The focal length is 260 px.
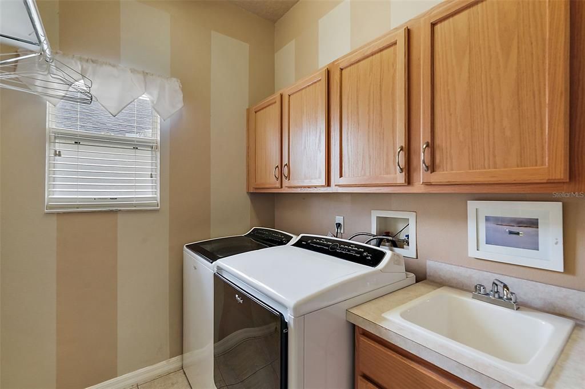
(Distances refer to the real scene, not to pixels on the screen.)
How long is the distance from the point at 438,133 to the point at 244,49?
1958 mm

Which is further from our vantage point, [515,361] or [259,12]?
[259,12]

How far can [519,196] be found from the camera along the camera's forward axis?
112 cm

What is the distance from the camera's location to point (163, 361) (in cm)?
198

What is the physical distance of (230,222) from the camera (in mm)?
2287

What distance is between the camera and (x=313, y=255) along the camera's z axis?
1516 millimetres

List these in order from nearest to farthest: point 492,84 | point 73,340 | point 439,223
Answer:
point 492,84 < point 439,223 < point 73,340

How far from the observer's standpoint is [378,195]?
166 centimetres

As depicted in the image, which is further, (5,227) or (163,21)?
(163,21)

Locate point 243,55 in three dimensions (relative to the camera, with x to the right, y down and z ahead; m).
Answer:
(-0.44, -1.24, 2.35)

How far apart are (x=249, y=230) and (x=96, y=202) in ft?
3.76

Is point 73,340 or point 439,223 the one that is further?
point 73,340

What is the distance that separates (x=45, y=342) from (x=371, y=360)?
6.32 ft

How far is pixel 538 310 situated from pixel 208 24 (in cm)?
274

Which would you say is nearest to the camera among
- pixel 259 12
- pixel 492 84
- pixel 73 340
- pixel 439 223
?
pixel 492 84

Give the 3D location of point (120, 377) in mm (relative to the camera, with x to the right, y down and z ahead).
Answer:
(-1196, 1272, 1832)

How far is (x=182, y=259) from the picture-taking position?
206cm

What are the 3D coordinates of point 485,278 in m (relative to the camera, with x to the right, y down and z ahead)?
(0.89, 0.39, 1.21)

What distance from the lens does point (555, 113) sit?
0.79 m

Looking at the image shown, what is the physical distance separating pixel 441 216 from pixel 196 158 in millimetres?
1766

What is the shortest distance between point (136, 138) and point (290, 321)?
5.53 ft

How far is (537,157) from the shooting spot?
2.69ft

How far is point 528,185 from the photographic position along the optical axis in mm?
848
